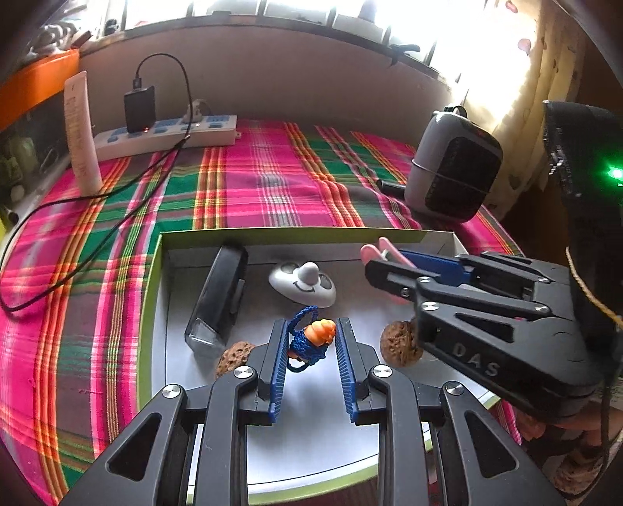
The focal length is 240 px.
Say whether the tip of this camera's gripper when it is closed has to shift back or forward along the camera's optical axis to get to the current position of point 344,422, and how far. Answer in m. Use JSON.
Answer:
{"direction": "back", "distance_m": 0.018}

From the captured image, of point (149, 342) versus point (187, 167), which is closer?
point (149, 342)

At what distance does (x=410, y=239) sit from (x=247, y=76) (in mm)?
415

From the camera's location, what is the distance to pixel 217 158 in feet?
0.851

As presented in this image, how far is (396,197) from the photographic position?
0.929 feet

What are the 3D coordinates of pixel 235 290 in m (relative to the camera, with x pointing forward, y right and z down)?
(0.129, -0.042, 0.014)

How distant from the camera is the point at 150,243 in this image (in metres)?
0.160

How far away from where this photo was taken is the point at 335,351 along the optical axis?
140 millimetres

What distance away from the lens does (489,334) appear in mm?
62

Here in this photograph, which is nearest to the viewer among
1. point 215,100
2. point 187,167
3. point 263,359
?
point 263,359

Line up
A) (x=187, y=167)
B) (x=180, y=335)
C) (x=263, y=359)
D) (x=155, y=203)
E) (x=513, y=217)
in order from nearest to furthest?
(x=263, y=359) → (x=180, y=335) → (x=155, y=203) → (x=187, y=167) → (x=513, y=217)

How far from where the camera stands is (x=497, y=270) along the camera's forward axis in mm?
113

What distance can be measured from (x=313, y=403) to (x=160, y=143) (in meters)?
0.343

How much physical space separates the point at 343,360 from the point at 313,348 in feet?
0.084

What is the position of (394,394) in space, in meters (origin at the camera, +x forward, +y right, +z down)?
(0.065, 0.027, 0.041)

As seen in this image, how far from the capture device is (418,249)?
201mm

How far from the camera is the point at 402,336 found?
5.20 inches

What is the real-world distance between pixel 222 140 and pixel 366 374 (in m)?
0.322

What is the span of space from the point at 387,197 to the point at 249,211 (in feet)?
0.556

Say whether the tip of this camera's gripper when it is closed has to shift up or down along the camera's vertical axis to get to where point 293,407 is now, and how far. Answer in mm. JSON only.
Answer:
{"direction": "down", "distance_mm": 43}

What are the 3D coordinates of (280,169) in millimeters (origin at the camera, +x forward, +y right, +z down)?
(267, -36, -112)

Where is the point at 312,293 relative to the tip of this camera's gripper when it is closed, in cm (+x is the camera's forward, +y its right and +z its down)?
(1.0, 0.1, -1.8)

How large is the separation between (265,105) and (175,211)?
335 mm

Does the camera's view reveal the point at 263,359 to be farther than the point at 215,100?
No

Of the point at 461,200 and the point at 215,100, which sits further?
the point at 215,100

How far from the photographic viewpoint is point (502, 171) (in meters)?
0.537

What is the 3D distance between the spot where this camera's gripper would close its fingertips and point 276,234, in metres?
0.062
